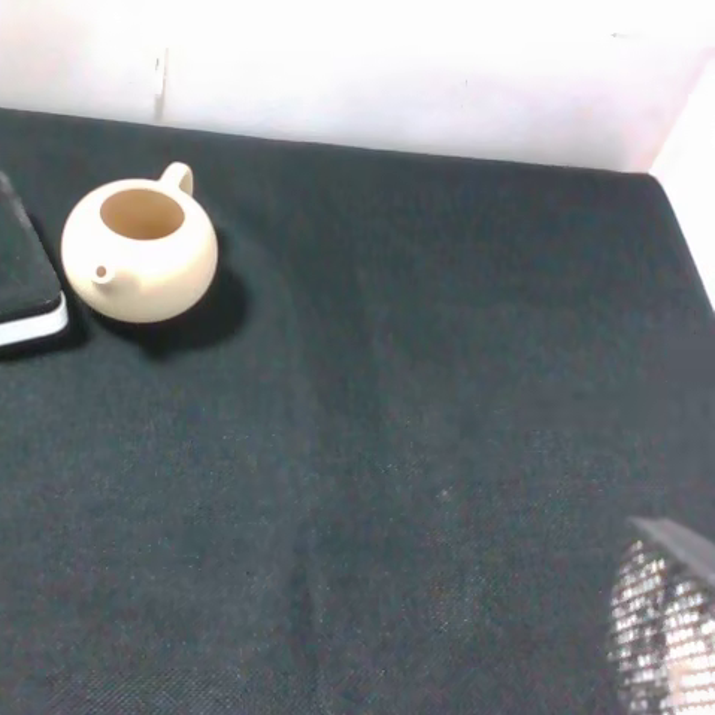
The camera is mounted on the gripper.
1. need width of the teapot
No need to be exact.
Approximately 9 cm.
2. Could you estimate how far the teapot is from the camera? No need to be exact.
Around 47 cm.
